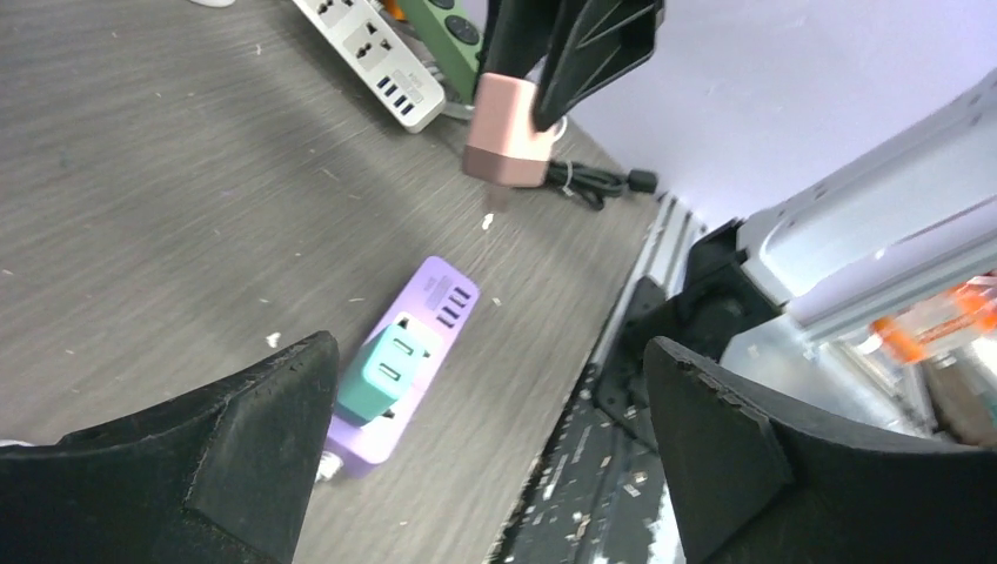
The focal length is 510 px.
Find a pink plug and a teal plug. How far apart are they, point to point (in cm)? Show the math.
Pink plug: at (508, 147), depth ≈ 21.9 cm
Teal plug: at (386, 370), depth ≈ 25.7 cm
Gap in the image plane ≈ 11.9 cm
Depth gap = 25.7 - 21.9 = 3.8 cm
Straight-line distance = √(gap in the image plane² + depth gap²) = √(11.9² + 3.8²) = 12.5 cm
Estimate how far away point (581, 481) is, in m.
0.384
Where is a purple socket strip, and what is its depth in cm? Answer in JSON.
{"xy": [446, 294], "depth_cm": 36.6}
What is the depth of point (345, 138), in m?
0.434
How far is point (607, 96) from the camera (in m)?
0.685
